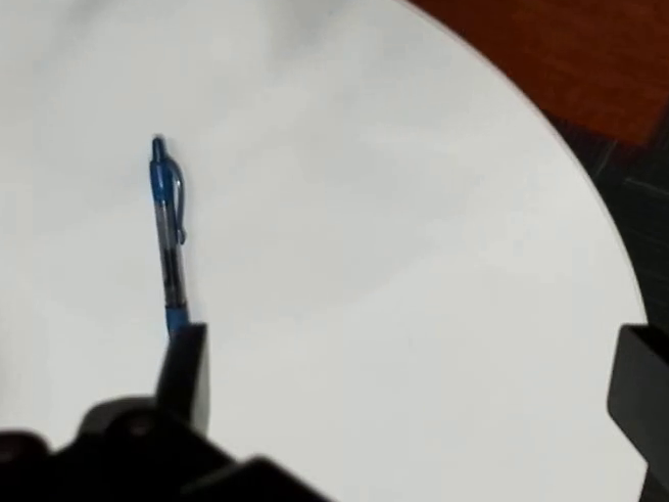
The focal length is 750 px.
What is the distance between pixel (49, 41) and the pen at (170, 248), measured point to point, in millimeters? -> Roughly 114 millimeters.
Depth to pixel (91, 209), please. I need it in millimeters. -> I'd estimate 376 millimeters.
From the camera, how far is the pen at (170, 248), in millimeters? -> That's 380 millimeters.
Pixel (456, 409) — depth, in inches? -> 17.2 inches.
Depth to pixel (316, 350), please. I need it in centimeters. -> I'd estimate 41.6 centimeters.
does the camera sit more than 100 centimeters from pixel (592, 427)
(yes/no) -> no
